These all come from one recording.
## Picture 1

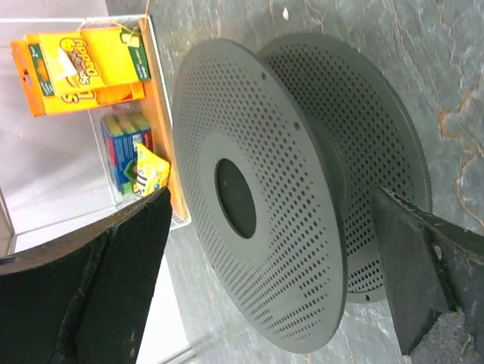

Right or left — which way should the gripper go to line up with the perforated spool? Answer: right
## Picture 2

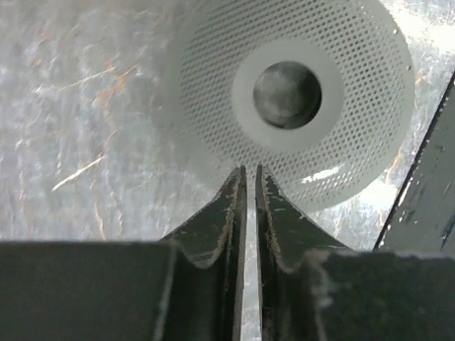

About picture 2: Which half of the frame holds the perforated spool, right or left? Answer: right
